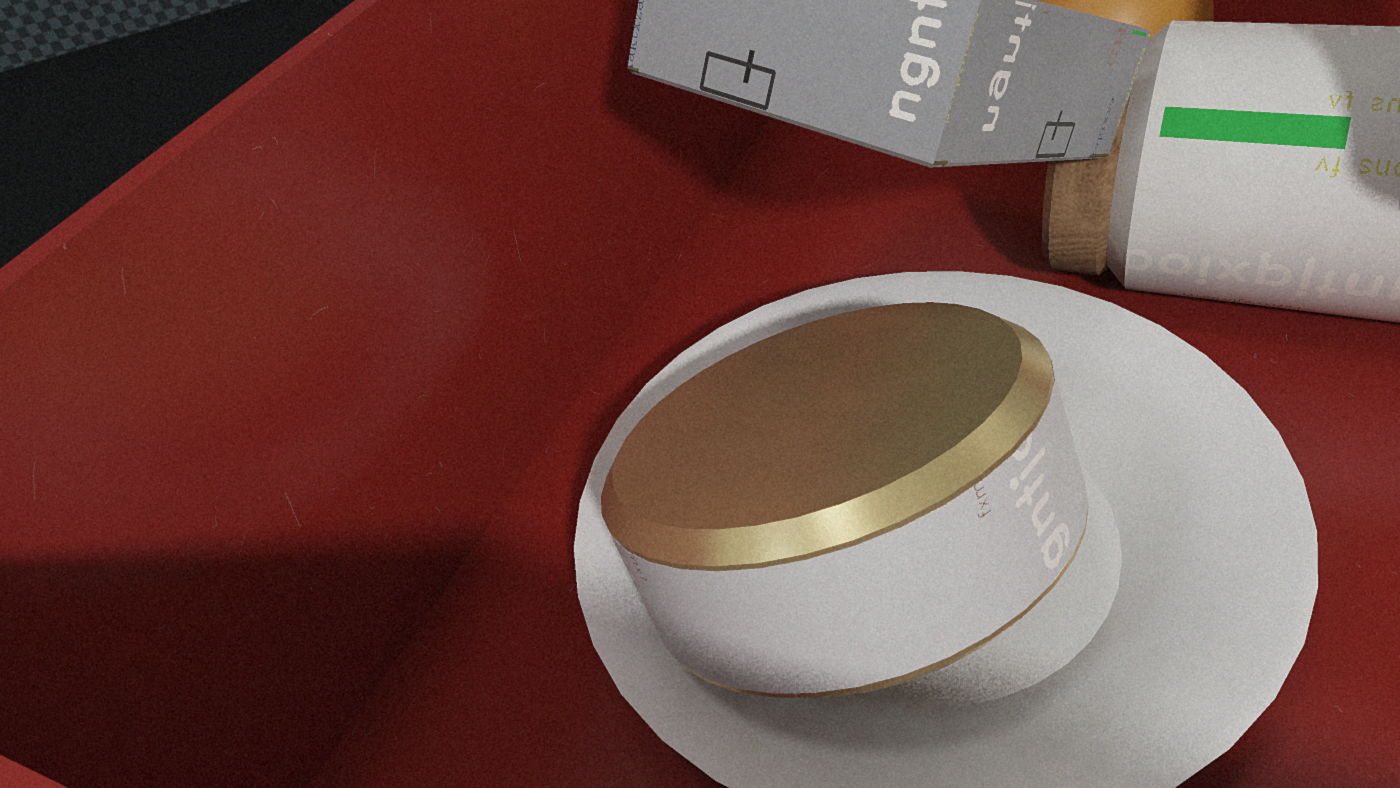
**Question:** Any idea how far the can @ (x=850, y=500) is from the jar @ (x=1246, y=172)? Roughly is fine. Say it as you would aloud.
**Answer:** thirteen centimetres

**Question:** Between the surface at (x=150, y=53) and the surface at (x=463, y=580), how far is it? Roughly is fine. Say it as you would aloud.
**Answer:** two hundred seventy centimetres

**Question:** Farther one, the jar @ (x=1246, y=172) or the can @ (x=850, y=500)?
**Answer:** the jar

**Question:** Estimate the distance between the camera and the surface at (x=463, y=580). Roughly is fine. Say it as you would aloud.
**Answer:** twenty-four centimetres

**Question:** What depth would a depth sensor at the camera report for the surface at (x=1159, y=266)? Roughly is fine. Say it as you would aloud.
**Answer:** twenty-four centimetres

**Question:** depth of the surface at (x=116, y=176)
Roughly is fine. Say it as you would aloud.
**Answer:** two hundred six centimetres

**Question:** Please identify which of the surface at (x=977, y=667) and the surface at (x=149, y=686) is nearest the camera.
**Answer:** the surface at (x=149, y=686)

